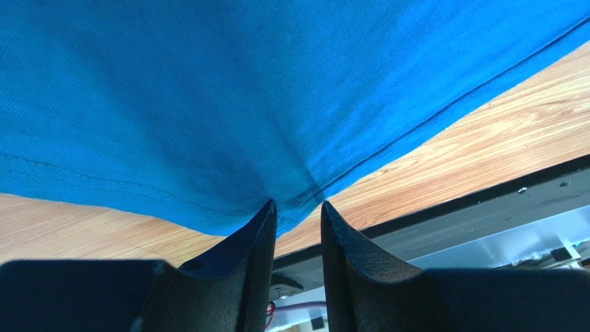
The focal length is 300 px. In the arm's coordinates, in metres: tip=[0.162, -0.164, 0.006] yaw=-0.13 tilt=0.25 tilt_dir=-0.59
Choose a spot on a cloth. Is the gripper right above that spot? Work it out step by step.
Cloth: pixel (195, 109)
Going straight down, the gripper lands at: (296, 203)
Error right in the picture: about -0.029 m
Error up in the picture: about 0.070 m
Picture right, in the arm's axes = (cos(yaw), sin(yaw)) = (cos(-0.13), sin(-0.13)) = (0.992, -0.130)
Picture up, in the arm's axes = (-sin(yaw), cos(yaw)) = (0.130, 0.992)
Move = error right * picture right + error up * picture up = -0.029 * (0.992, -0.130) + 0.070 * (0.130, 0.992) = (-0.020, 0.073) m
Target = tip + move = (0.162, -0.164) + (-0.020, 0.073) = (0.142, -0.091) m
Length of the move = sqrt((-0.020)^2 + 0.073^2) = 0.076 m
Lined up (within 0.02 m)? 0.076 >= 0.02, so no
